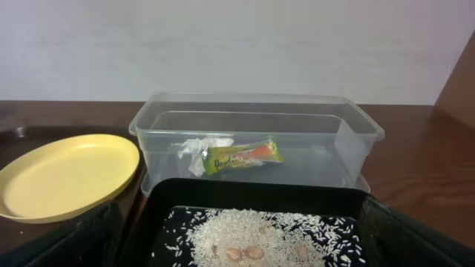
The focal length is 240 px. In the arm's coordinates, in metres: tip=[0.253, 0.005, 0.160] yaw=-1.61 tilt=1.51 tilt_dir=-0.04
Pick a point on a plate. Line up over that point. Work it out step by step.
Plate: at (75, 173)
Going straight down, the gripper lands: below the picture
Gap right in the picture: about -0.245 m
Gap up in the picture: about 0.223 m
Picture right, in the arm's axes = (cos(yaw), sin(yaw)) = (cos(-1.61), sin(-1.61)) = (-0.039, -0.999)
Picture up, in the arm's axes = (-sin(yaw), cos(yaw)) = (0.999, -0.039)
Move = gap right * picture right + gap up * picture up = -0.245 * (-0.039, -0.999) + 0.223 * (0.999, -0.039) = (0.232, 0.236) m
Goal = tip + move = (0.253, 0.005) + (0.232, 0.236) = (0.485, 0.241) m
Length of the move = sqrt(0.232^2 + 0.236^2) = 0.331 m
Lined up to begin with (within 0.02 m)? 0.331 >= 0.02, so no
